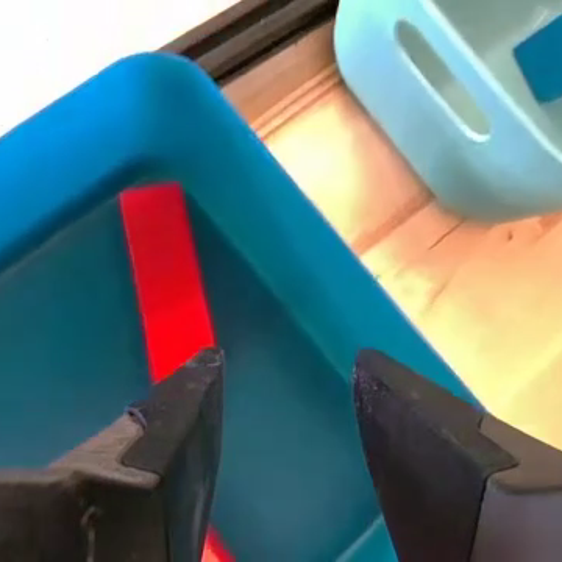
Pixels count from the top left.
### How far is the red bar at (177, 322) from where the picture was taken? Use a full sentence.
Seen from the camera, the red bar at (177, 322) lies at a depth of 18.4 cm.

### If you want to line up with the red bar at (177, 322), is it a left or a right move? Use a full sentence.
To grasp the red bar at (177, 322), the jaws have to slide left.

